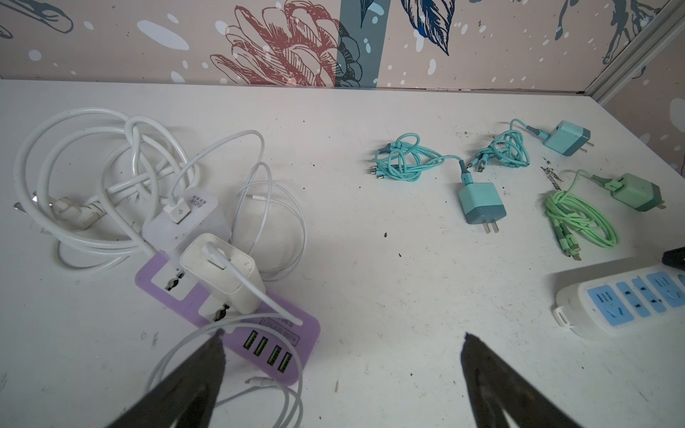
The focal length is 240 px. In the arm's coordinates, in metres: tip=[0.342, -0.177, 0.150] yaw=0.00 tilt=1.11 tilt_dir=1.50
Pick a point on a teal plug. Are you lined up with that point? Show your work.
Teal plug: at (479, 197)
Spot straight below the gripper: (317, 374)
Gap right in the picture ≈ 0.192 m
Gap up in the picture ≈ 0.175 m
Picture right, in the arm's axes = (cos(yaw), sin(yaw)) = (cos(0.00), sin(0.00)) = (1.000, 0.000)
Picture up, in the arm's axes = (-sin(yaw), cos(yaw)) = (0.000, 1.000)
Move = gap right × picture right + gap up × picture up = 0.192 × (1.000, 0.000) + 0.175 × (0.000, 1.000) = (0.192, 0.175) m
New position = tip + move = (0.342, -0.177) + (0.192, 0.175) = (0.534, -0.002) m
Distance to move = √(0.192² + 0.175²) = 0.260 m
Lined up (within 0.02 m)? 0.260 ≥ 0.02, so no
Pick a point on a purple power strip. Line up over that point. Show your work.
Purple power strip: at (255, 344)
Spot straight below the gripper: (317, 374)
Gap right in the picture ≈ -0.051 m
Gap up in the picture ≈ 0.016 m
Picture right, in the arm's axes = (cos(yaw), sin(yaw)) = (cos(0.00), sin(0.00)) = (1.000, 0.000)
Picture up, in the arm's axes = (-sin(yaw), cos(yaw)) = (0.000, 1.000)
Move = gap right × picture right + gap up × picture up = -0.051 × (1.000, 0.000) + 0.016 × (0.000, 1.000) = (-0.051, 0.016) m
New position = tip + move = (0.342, -0.177) + (-0.051, 0.016) = (0.291, -0.161) m
Distance to move = √((-0.051)² + 0.016²) = 0.053 m
Lined up before moving (within 0.02 m)? 0.053 ≥ 0.02, so no
